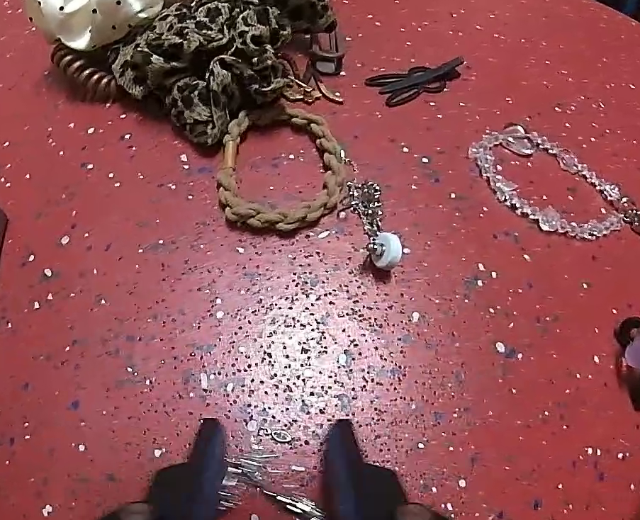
The distance from the camera to the point at column 633, row 403 is 6 inches.
The Euclidean distance from the point at column 599, row 471 to the point at column 465, row 375 measures 3 inches.
Weighing the point at column 147, row 351 against the point at column 264, row 227 for camera distance, the nearer is the point at column 147, row 351.
Out of the point at column 582, row 16 and the point at column 599, row 471, closest to the camera is the point at column 599, row 471.
The estimated depth of the point at column 465, row 375 from the camera is 5 inches.
